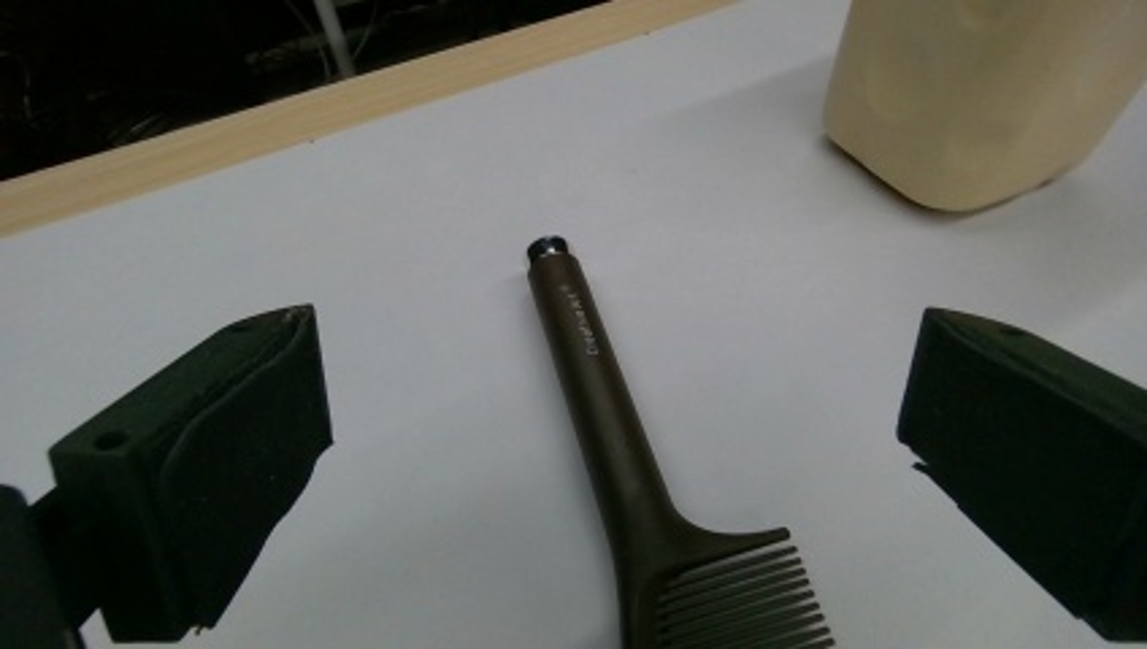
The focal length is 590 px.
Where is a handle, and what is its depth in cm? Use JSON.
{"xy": [631, 493], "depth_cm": 15.1}
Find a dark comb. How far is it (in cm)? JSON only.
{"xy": [715, 588], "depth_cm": 14.1}
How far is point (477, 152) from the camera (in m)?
0.274
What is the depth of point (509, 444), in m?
0.175
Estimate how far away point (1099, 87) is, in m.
0.193
